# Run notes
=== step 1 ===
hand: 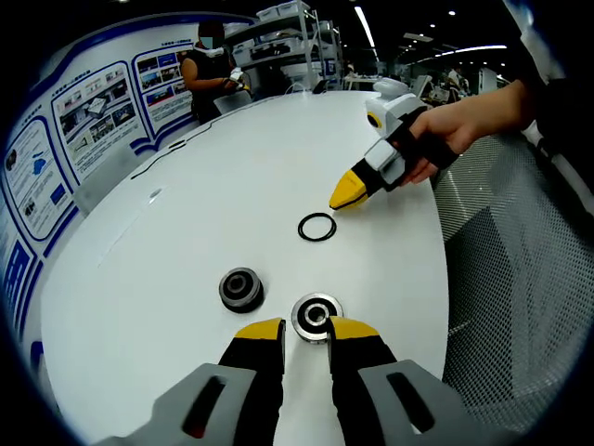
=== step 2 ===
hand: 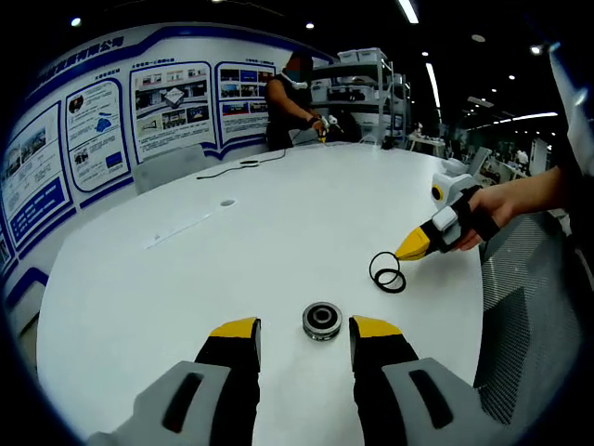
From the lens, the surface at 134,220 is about 46.1 centimeters away.
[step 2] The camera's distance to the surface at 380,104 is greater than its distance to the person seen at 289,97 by 45.9 centimeters.
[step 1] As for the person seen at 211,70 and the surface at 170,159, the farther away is the person seen at 211,70.
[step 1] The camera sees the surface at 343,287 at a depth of 17.8 centimeters.
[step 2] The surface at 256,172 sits 79.2 centimeters from the camera.
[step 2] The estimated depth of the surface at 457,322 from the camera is 17.0 centimeters.
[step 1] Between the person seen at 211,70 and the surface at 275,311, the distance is 164.5 centimeters.
